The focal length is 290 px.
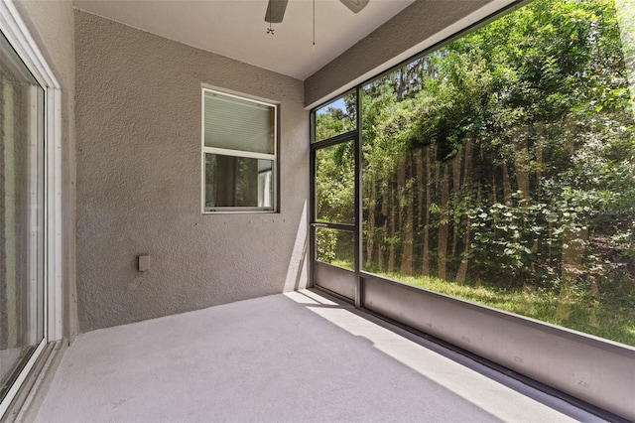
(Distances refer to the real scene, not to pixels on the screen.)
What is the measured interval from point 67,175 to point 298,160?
2.29m

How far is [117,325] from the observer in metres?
2.58

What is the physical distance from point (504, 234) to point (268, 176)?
2.59 metres

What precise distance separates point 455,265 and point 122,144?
3040 mm

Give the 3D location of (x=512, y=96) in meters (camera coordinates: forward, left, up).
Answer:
(1.85, -1.26, 0.74)

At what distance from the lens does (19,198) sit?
1625 mm

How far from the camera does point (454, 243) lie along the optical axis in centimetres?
222

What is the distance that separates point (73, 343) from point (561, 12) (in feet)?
13.2

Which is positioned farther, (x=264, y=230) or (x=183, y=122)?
(x=264, y=230)

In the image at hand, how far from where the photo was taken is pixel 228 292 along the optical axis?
3.21 m

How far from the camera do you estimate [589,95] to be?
1539mm

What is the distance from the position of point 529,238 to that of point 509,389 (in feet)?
2.98

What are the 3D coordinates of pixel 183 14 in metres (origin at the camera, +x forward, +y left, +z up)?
(2.45, 1.16, 1.69)

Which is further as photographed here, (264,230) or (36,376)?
(264,230)

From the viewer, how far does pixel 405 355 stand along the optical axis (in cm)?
208

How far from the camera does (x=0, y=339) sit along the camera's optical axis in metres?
1.36

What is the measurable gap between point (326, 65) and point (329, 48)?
0.33m

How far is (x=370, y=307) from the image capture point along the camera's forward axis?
2.99 m

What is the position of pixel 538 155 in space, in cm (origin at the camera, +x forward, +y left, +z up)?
(173, -134, 34)

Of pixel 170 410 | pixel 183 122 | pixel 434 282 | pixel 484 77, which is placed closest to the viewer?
pixel 170 410

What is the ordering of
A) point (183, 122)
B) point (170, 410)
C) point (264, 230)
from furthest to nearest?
point (264, 230), point (183, 122), point (170, 410)

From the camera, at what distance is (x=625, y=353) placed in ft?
4.61

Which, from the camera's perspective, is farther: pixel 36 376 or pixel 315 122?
pixel 315 122
